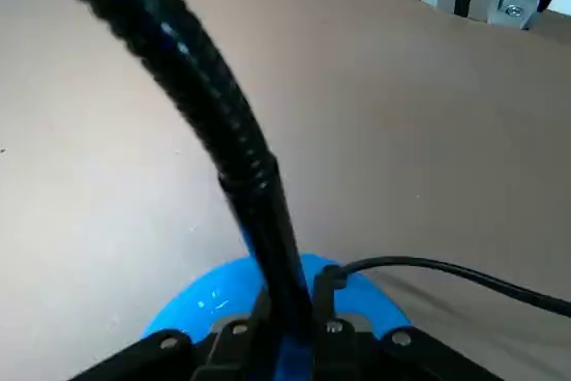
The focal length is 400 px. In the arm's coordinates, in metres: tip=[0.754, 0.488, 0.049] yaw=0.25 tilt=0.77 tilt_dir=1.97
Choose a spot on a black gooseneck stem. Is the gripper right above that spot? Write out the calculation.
Black gooseneck stem: at (249, 171)
Spot straight below the gripper: (301, 292)
Error right in the image ≈ 0.009 m, after correcting for the viewing angle (in raw pixels, the point is left of the landing spot)
Error up in the image ≈ -0.008 m, after correcting for the viewing angle (in raw pixels, the point is above the landing spot)
Image right, in the arm's axes = (cos(yaw), sin(yaw)) = (cos(0.25), sin(0.25)) = (0.969, 0.247)
Image up, in the arm's axes = (-sin(yaw), cos(yaw)) = (-0.247, 0.969)
Move = error right × image right + error up × image up = 0.009 × (0.969, 0.247) + (-0.008) × (-0.247, 0.969) = (0.011, -0.006) m
Target = tip + move = (0.754, 0.488) + (0.011, -0.006) = (0.765, 0.482) m
Distance to move = √(0.011² + (-0.006)²) = 0.013 m
Lined up (within 0.02 m)? 0.013 < 0.02, so yes
